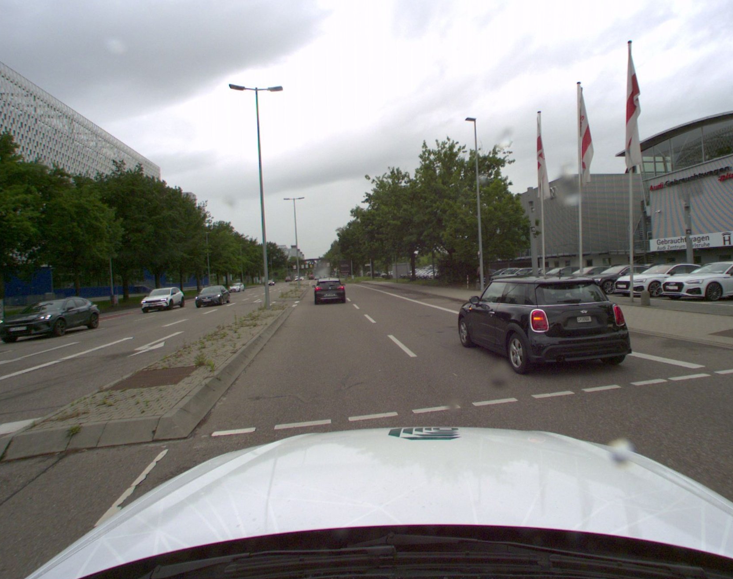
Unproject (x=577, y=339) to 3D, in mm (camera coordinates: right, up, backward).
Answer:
(2809, -658, -5374)

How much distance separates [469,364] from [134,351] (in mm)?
9031

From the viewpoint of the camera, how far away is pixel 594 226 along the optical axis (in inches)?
1846

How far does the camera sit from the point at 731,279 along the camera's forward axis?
13.4 meters

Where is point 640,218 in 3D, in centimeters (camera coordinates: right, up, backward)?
(2748, 693, -3935)

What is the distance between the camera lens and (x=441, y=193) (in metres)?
34.7

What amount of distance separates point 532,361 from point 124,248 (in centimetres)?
5330

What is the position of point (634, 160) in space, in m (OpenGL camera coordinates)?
(9.07, 4.30, -13.18)

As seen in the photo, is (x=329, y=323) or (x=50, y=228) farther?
(x=50, y=228)

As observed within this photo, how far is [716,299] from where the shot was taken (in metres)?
13.3

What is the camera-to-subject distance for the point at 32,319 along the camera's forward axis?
17928 millimetres

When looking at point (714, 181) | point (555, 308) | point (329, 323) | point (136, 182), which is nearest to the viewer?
point (555, 308)

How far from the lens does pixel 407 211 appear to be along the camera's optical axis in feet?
108

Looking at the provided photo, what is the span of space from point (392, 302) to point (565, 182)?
3560 cm

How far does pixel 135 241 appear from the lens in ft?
163

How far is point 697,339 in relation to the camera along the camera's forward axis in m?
7.57

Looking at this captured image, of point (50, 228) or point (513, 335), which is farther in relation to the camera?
point (50, 228)

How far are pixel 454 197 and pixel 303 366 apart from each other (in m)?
26.8

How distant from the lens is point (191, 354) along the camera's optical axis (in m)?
8.81

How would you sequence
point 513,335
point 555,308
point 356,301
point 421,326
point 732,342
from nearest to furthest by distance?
point 555,308, point 513,335, point 732,342, point 421,326, point 356,301

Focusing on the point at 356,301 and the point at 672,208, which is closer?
the point at 356,301

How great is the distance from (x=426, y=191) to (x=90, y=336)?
25070 mm

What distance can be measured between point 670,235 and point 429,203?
2064 cm
